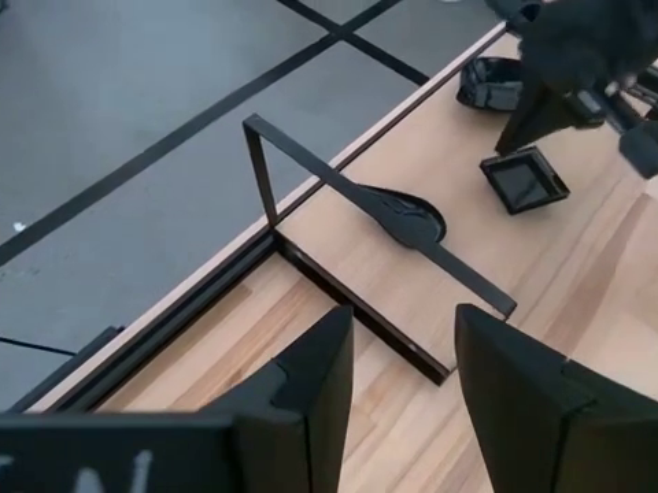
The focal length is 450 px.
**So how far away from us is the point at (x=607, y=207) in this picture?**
around 18.1 in

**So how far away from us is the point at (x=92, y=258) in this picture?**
around 55.6 in

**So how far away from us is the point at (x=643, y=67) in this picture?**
around 11.0 in

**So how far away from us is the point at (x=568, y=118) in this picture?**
around 12.3 in

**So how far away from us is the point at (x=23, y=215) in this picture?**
around 59.2 in

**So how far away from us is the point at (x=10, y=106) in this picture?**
around 69.5 in

